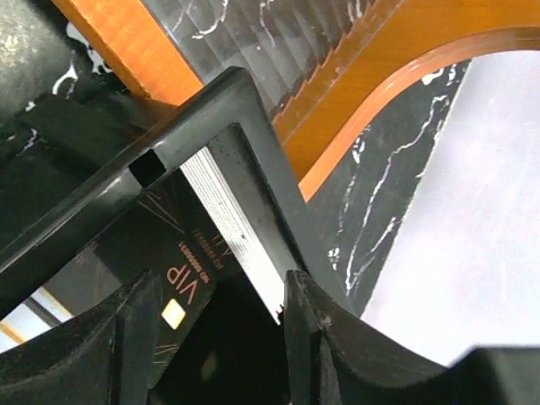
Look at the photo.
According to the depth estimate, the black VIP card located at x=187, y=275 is 19.4 cm from the camera.
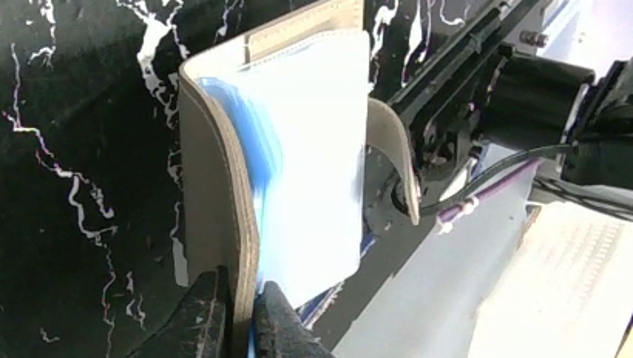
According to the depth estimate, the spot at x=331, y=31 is 20.7 cm from the camera.
